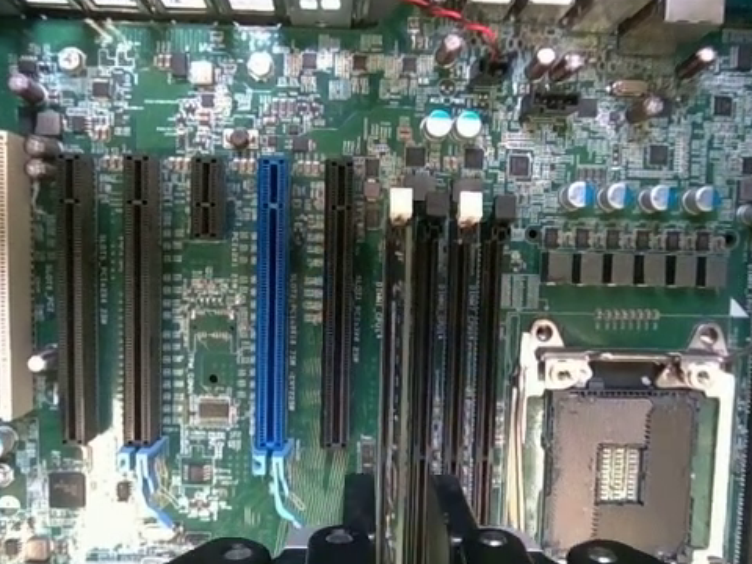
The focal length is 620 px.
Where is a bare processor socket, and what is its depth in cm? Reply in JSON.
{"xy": [622, 466], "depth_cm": 20.4}
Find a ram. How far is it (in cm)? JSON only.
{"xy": [400, 439], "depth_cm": 20.1}
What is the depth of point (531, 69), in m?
0.19
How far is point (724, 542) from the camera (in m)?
0.21
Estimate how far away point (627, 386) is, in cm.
20.3
